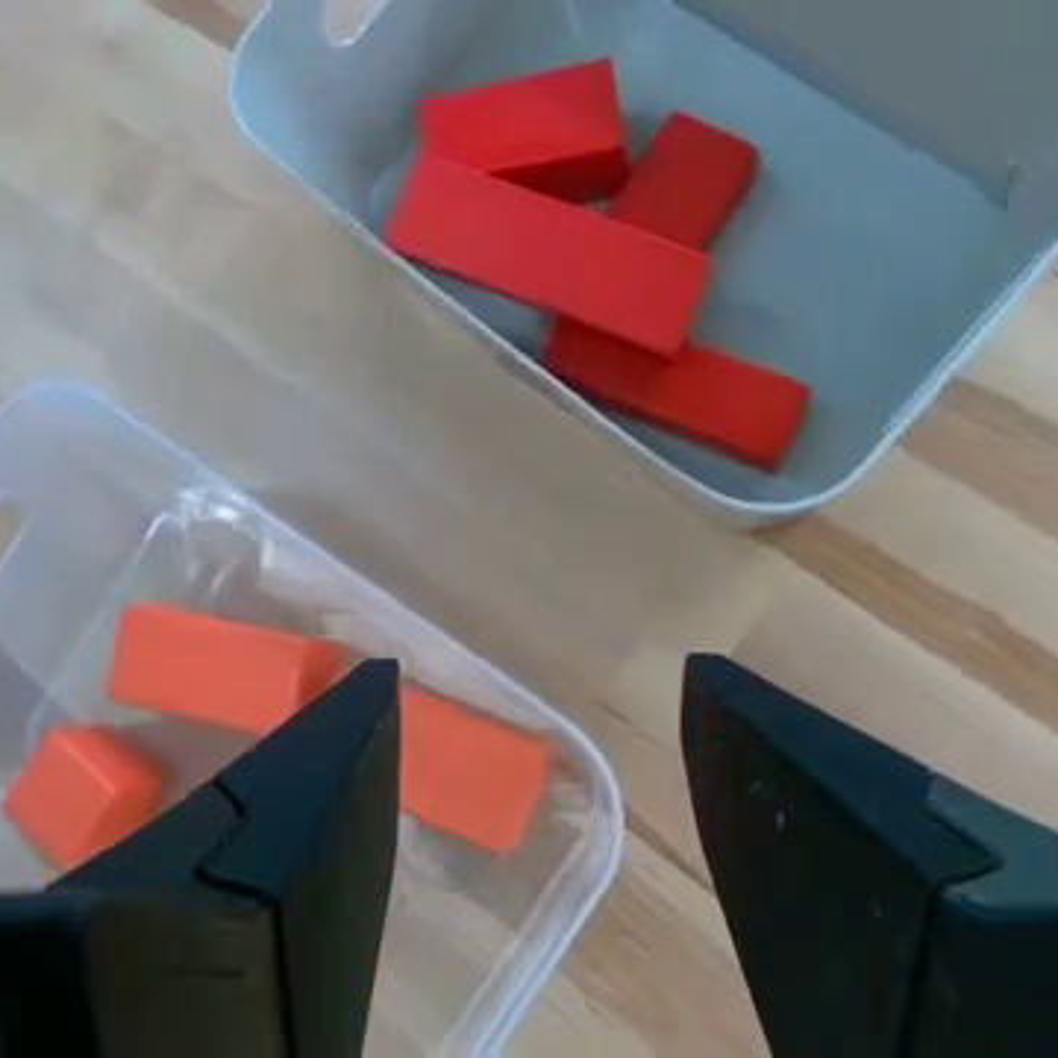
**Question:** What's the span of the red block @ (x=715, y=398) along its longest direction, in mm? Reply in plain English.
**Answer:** The maximum extent of the red block @ (x=715, y=398) is roughly 75 millimeters.

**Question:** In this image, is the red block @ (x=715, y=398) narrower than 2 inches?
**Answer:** yes

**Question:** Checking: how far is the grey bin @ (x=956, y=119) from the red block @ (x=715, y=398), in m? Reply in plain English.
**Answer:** The distance separating the grey bin @ (x=956, y=119) and the red block @ (x=715, y=398) is roughly 0.104 meters.

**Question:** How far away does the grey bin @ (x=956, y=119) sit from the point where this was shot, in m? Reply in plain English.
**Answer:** The distance from the camera to the grey bin @ (x=956, y=119) is 0.269 meters.

